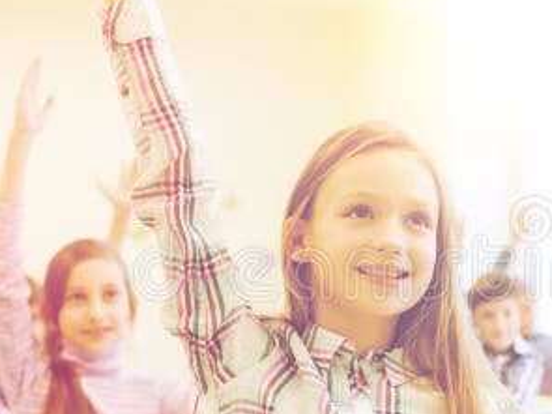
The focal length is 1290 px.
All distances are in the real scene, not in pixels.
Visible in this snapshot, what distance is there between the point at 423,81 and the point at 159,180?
18.9 ft

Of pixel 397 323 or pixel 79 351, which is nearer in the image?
pixel 397 323

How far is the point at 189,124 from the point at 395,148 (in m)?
0.23

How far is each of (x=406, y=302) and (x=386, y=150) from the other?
0.17 metres

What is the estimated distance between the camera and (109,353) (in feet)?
9.48

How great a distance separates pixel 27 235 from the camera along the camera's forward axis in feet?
22.6

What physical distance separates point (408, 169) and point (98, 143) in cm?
593

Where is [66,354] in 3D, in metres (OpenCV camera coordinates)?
(-0.46, 0.33, 2.89)

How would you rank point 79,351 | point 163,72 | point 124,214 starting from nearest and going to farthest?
1. point 163,72
2. point 79,351
3. point 124,214

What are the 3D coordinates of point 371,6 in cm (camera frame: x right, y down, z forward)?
(55, -115, 741)

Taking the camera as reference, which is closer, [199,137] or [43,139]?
[199,137]

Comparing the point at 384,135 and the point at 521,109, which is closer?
the point at 384,135

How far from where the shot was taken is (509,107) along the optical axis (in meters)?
6.40

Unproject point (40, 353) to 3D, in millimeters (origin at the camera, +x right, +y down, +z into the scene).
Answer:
(-526, 329, 2961)

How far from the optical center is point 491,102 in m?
6.50

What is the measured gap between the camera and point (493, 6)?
640 cm

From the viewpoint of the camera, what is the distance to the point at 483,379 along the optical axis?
4.35 feet

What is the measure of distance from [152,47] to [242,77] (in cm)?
626

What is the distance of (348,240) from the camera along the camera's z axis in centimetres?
133

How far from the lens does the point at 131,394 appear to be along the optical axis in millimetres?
2838

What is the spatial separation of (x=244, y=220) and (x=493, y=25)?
1945mm

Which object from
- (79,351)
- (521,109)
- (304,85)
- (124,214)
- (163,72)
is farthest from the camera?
(304,85)

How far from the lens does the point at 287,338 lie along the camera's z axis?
1.31m
